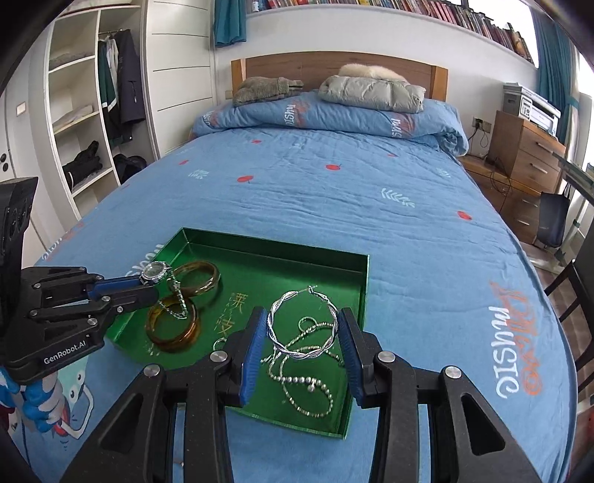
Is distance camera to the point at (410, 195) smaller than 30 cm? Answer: No.
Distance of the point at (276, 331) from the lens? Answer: 24.5 cm.
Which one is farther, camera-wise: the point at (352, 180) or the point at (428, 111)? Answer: The point at (428, 111).
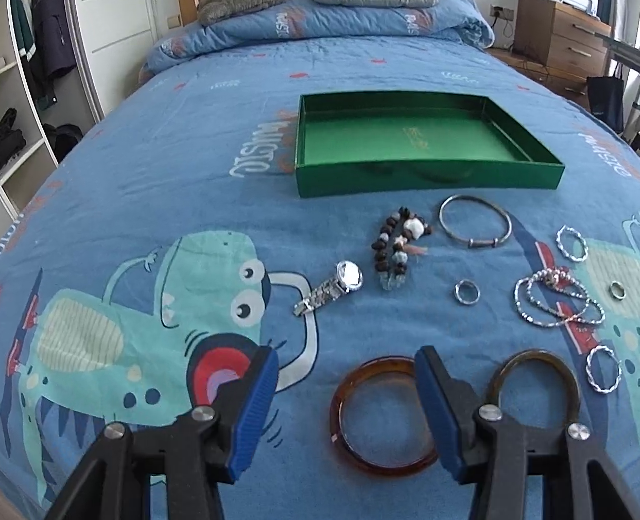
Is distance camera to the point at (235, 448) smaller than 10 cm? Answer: Yes.
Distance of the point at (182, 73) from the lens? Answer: 90.1 cm.
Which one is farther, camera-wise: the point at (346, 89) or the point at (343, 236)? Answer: The point at (346, 89).
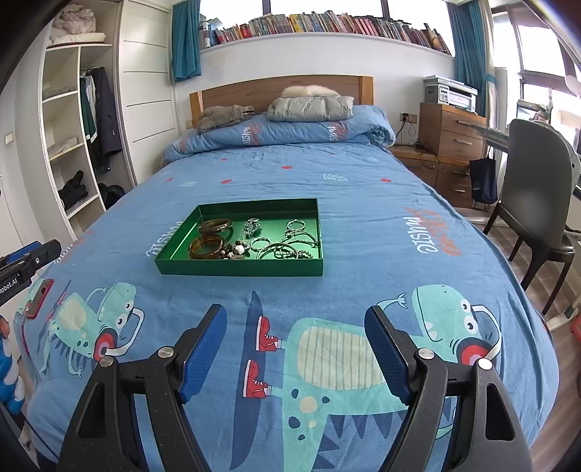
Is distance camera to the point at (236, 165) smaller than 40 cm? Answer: No.
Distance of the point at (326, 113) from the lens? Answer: 119.0 cm.
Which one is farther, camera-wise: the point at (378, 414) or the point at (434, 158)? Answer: The point at (434, 158).
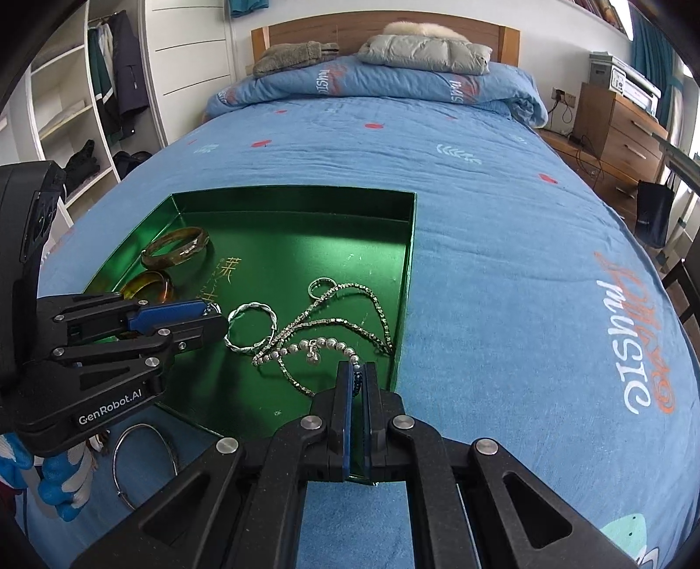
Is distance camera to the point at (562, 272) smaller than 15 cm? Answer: No.
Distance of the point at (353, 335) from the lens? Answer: 16.9 cm.
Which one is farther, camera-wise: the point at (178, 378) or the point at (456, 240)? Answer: The point at (456, 240).
